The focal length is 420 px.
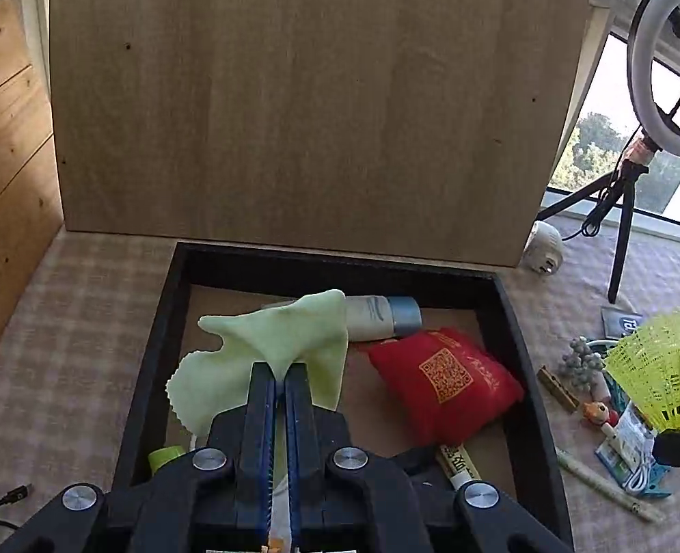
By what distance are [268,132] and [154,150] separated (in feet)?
0.381

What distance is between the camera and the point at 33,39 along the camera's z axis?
1.065ft

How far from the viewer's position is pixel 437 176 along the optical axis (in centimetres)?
42.5

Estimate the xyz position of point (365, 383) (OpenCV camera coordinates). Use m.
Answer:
(0.024, 0.092, 0.353)

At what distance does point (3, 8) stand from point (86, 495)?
48.8 cm

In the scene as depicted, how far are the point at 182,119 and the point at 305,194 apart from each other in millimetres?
145

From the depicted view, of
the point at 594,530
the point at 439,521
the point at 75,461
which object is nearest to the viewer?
the point at 439,521

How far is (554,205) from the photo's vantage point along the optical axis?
56.3 cm

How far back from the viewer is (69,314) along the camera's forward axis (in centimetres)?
33.5

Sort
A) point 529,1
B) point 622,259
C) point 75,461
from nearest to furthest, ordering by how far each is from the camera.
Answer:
1. point 75,461
2. point 529,1
3. point 622,259

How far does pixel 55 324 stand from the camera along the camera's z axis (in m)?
0.323

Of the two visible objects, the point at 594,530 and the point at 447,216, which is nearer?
the point at 594,530

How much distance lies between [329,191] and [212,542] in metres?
0.383

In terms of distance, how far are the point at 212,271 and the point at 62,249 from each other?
184 mm

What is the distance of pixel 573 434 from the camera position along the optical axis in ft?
1.153

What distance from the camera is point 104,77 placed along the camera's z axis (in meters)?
0.322

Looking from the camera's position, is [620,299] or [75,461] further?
[620,299]

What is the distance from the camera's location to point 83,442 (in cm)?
26.0

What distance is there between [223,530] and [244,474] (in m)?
0.013

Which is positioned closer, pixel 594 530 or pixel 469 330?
pixel 594 530

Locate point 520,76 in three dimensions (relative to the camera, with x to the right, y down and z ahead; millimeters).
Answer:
(193, -202, 370)

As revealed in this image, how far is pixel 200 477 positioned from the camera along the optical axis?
0.232 feet

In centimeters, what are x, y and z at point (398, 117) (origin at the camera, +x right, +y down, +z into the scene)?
(6.0, -15.3, 38.5)
